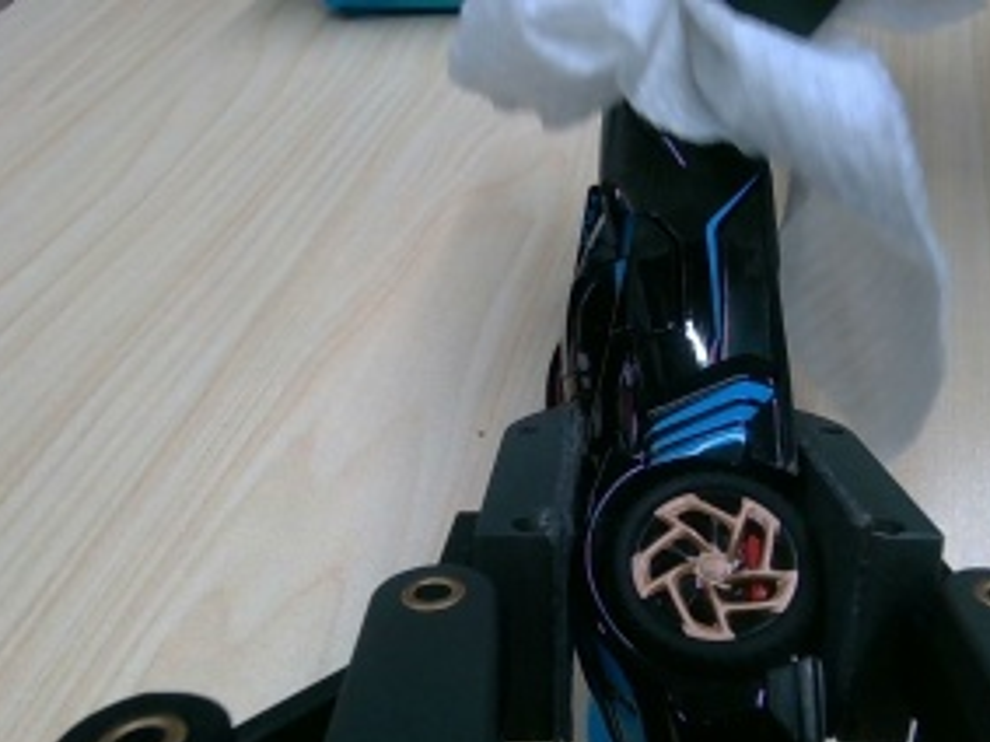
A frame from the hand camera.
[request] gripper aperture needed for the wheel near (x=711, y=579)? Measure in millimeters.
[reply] 21 mm or so.
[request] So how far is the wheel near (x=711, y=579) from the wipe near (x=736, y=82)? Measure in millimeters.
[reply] Around 68 mm, point to point.
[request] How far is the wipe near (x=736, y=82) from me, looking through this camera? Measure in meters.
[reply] 0.104 m.
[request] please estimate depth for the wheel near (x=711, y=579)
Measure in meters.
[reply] Maybe 0.078 m.
